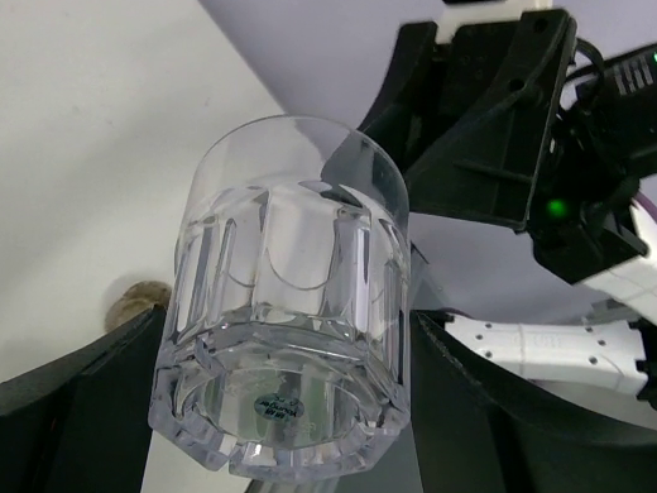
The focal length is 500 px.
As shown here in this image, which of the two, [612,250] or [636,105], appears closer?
[636,105]

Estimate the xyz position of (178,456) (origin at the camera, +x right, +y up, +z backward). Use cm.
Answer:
(-14.2, -19.9, -45.4)

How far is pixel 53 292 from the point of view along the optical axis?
1.402ft

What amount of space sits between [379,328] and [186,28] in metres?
0.663

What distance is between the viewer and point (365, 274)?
0.127m

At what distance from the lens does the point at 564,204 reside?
13.31 inches

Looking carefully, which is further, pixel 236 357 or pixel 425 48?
pixel 425 48

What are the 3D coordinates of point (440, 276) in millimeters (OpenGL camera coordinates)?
(199, -53, -890)

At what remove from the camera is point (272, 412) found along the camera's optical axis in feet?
0.390

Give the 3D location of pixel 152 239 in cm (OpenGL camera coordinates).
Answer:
(-18.7, 0.7, -51.7)

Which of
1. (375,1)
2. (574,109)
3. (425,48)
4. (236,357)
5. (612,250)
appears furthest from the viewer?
(375,1)

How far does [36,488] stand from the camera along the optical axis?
0.072 m

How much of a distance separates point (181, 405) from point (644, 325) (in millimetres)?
525

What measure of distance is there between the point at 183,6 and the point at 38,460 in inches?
28.56

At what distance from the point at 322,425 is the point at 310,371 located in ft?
0.069

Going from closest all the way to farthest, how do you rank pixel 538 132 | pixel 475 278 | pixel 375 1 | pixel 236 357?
pixel 236 357 → pixel 538 132 → pixel 375 1 → pixel 475 278

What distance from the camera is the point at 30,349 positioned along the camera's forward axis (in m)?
0.398

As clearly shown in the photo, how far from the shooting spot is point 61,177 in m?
0.469

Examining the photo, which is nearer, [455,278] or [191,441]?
[191,441]

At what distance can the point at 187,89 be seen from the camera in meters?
0.631

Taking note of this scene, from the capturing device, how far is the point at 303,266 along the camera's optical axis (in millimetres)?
119

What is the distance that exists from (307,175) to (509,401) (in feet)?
0.270

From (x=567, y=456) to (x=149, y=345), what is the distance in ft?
0.327
